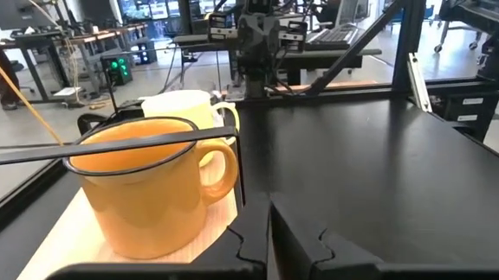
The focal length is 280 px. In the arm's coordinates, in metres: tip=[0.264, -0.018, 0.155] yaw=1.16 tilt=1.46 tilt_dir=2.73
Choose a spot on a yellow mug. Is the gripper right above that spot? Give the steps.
Yellow mug: pixel (149, 197)
Going straight down, the gripper lands: below the image
Offset right in the image ≈ -0.087 m
Offset up in the image ≈ 0.093 m
Image right, in the arm's axes = (cos(yaw), sin(yaw)) = (cos(1.16), sin(1.16)) = (0.399, 0.917)
Image up, in the arm's axes = (-sin(yaw), cos(yaw)) = (-0.917, 0.399)
Move = offset right × image right + offset up × image up = -0.087 × (0.399, 0.917) + 0.093 × (-0.917, 0.399) = (-0.120, -0.043) m
Goal = tip + move = (0.264, -0.018) + (-0.120, -0.043) = (0.144, -0.061) m
Distance to move = √((-0.120)² + (-0.043)²) = 0.127 m
Lined up (within 0.02 m)? 0.127 ≥ 0.02, so no
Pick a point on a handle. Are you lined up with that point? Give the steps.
Handle: pixel (215, 191)
Going straight down, the gripper lands: below the image
Offset right in the image ≈ -0.044 m
Offset up in the image ≈ 0.152 m
Image right, in the arm's axes = (cos(yaw), sin(yaw)) = (cos(1.16), sin(1.16)) = (0.399, 0.917)
Image up, in the arm's axes = (-sin(yaw), cos(yaw)) = (-0.917, 0.399)
Move = offset right × image right + offset up × image up = -0.044 × (0.399, 0.917) + 0.152 × (-0.917, 0.399) = (-0.157, 0.020) m
Goal = tip + move = (0.264, -0.018) + (-0.157, 0.020) = (0.107, 0.002) m
Distance to move = √((-0.157)² + 0.020²) = 0.158 m
Lined up (within 0.02 m)? 0.158 ≥ 0.02, so no
